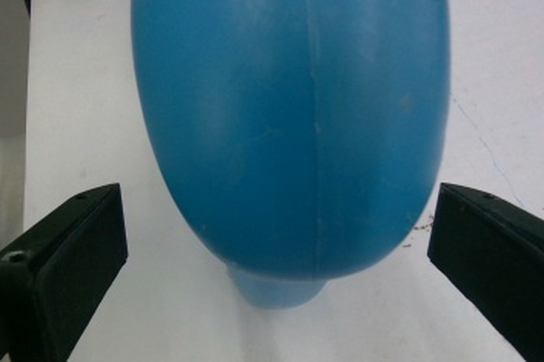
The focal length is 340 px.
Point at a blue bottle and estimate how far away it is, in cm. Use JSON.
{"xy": [294, 82], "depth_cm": 3.9}
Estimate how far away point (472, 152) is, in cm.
21.5
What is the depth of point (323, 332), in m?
0.178
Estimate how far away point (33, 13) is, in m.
0.287
